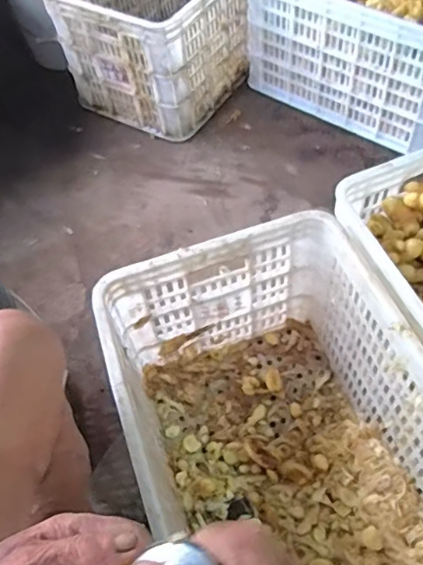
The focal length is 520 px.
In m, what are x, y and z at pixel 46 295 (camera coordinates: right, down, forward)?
(-0.331, 0.029, 1.063)

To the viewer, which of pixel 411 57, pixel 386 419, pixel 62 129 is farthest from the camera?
pixel 62 129

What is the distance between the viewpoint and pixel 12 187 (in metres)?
1.289

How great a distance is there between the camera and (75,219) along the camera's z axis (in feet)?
3.929

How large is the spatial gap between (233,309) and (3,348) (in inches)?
18.17

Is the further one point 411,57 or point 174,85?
point 174,85

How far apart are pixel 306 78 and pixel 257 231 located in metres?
0.706

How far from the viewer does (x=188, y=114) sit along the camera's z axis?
1.276 m

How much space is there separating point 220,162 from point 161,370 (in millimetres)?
564

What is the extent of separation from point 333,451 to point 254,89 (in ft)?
3.246

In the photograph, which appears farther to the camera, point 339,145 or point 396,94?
point 339,145

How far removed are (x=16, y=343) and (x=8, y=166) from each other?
100.5 centimetres

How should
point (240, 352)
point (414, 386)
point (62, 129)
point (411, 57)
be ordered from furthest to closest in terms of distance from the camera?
point (62, 129) → point (411, 57) → point (240, 352) → point (414, 386)

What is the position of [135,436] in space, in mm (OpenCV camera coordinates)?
(-84, 172, 573)

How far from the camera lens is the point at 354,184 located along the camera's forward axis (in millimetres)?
788

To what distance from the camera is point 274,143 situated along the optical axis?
129.8 centimetres

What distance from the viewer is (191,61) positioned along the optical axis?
121.4 cm

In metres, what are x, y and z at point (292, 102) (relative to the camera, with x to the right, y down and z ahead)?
(0.207, -0.451, 1.354)

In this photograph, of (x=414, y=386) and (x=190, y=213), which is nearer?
(x=414, y=386)

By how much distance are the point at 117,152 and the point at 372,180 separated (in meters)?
0.735

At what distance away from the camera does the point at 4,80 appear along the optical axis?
149.7 centimetres

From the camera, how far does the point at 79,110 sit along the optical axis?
55.58 inches

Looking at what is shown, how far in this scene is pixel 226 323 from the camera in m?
0.900
